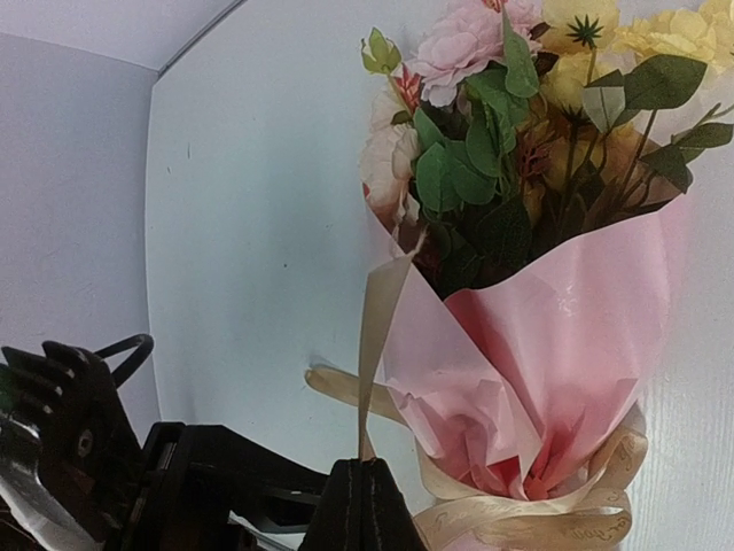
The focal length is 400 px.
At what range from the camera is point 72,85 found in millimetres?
498

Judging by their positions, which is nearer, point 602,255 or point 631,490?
point 602,255

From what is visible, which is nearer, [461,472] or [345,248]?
[461,472]

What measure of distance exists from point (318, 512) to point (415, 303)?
136mm

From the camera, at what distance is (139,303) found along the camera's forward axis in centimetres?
59.1

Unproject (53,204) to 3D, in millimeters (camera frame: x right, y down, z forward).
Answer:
(-473, -110, 480)

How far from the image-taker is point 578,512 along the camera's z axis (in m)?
0.18

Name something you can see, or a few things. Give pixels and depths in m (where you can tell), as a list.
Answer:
- flowers (493, 138): 0.197 m
- free ribbon (379, 333)
- paper (574, 346): 0.170 m

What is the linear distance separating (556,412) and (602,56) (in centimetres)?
19.7

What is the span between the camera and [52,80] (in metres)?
0.47

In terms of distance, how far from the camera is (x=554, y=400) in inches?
7.29

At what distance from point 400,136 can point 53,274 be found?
0.55 meters

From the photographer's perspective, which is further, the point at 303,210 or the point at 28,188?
the point at 28,188

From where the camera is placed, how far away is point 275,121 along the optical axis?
38.8 cm

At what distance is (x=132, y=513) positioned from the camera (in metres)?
0.11

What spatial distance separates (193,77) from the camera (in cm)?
50.5

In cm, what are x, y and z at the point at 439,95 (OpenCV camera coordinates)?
(4.4, -9.8, 19.7)

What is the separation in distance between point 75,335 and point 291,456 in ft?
1.30
